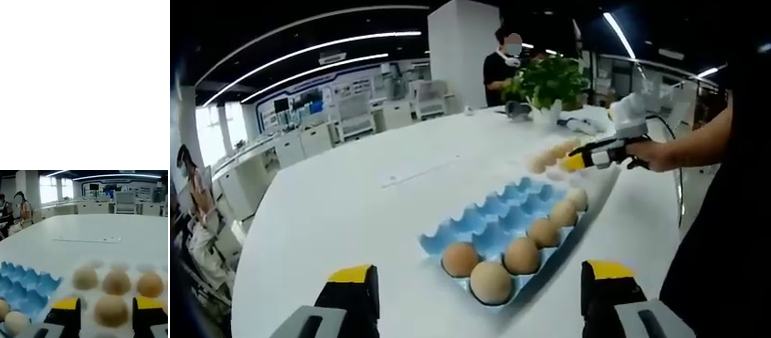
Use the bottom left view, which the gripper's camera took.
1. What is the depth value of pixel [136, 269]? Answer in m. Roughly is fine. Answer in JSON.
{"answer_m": 0.19}
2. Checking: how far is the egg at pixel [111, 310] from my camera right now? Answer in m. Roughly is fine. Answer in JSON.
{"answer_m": 0.11}
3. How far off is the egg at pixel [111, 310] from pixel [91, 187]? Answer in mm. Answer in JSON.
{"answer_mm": 5767}
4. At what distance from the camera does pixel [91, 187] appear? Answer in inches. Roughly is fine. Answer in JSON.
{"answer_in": 190}
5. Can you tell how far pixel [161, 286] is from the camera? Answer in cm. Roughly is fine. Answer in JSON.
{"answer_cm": 13}
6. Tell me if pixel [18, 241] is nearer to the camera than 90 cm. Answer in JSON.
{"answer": true}
